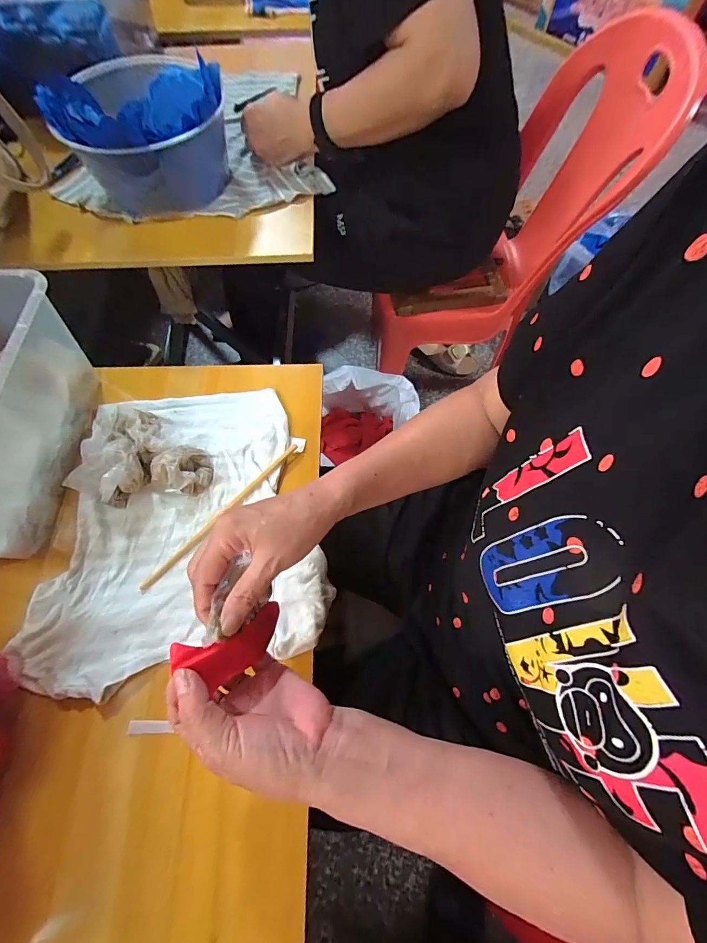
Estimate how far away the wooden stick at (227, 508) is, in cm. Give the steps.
Endpoints: (141, 589), (303, 441)
Actual size ≈ 24.8 cm
Size in the image = √((303 − 141)² + (589 − 441)²) = 219 px
Focal length ≈ 380 px
Distance = focal length × actual size / size in the image = 380 × 24.8 / 219 = 43.0 cm
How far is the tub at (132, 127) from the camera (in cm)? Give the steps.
Endpoints: (35, 101), (223, 101)
Actual size ≈ 26.9 cm
Size in the image = 223 − 35 = 188 px
Distance = focal length × actual size / size in the image = 380 × 26.9 / 188 = 54.4 cm
